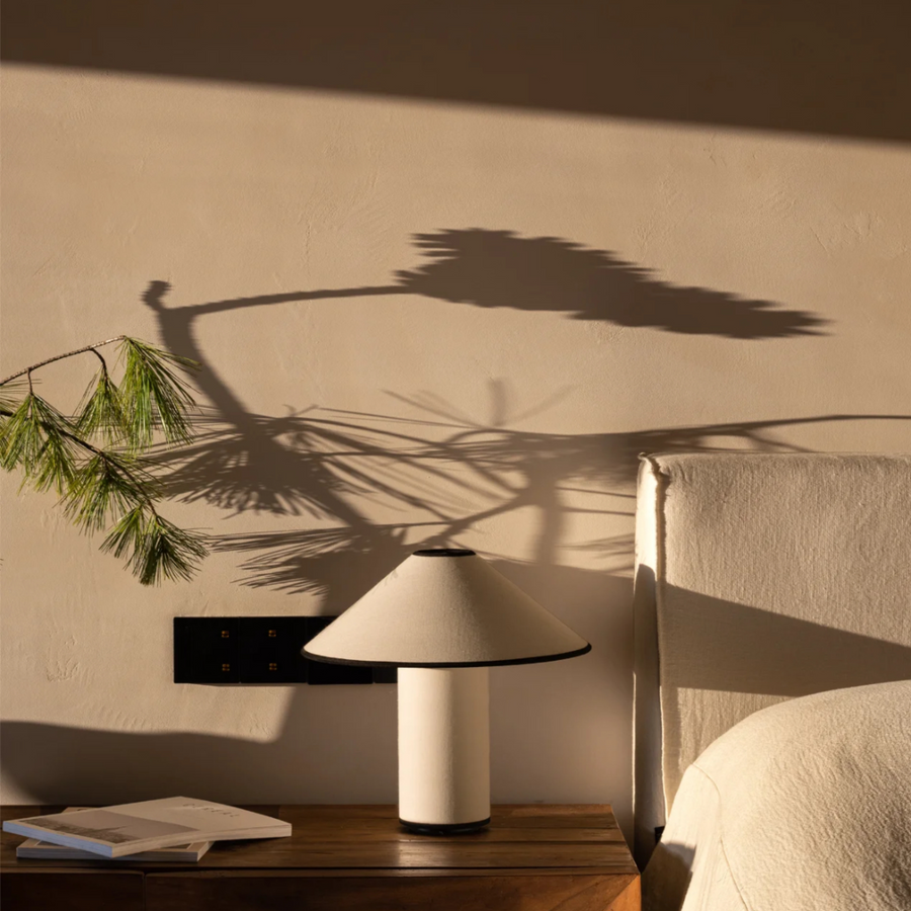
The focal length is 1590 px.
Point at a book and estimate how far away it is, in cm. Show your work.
Position in the image: (75, 853)
Edge pixels: (16, 849), (204, 851)
Size in pixels = sqrt((204 - 16)^2 + (851 - 849)^2) = 188 px
Actual size: about 20.9 cm
Distance = focal length * actual size / size in pixels = 1590 * 20.9 / 188 = 176.8 cm
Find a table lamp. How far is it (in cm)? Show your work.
Position in the image: (444, 673)
Edge pixels: (442, 833), (446, 548)
Size in pixels = sqrt((446 - 442)^2 + (833 - 548)^2) = 285 px
Actual size: about 33.0 cm
Distance = focal length * actual size / size in pixels = 1590 * 33.0 / 285 = 184.1 cm
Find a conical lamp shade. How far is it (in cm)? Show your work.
Position in the image: (445, 618)
Edge pixels: (308, 643), (583, 639)
Size in pixels = sqrt((583 - 308)^2 + (643 - 639)^2) = 275 px
Actual size: about 31.3 cm
Distance = focal length * actual size / size in pixels = 1590 * 31.3 / 275 = 181.0 cm
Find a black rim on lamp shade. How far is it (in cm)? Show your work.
Position in the image: (450, 663)
Edge pixels: (305, 657), (590, 649)
Size in pixels = sqrt((590 - 305)^2 + (657 - 649)^2) = 285 px
Actual size: about 33.1 cm
Distance = focal length * actual size / size in pixels = 1590 * 33.1 / 285 = 184.7 cm
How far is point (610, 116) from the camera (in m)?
2.08
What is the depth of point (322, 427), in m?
2.06
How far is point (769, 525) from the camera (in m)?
1.92
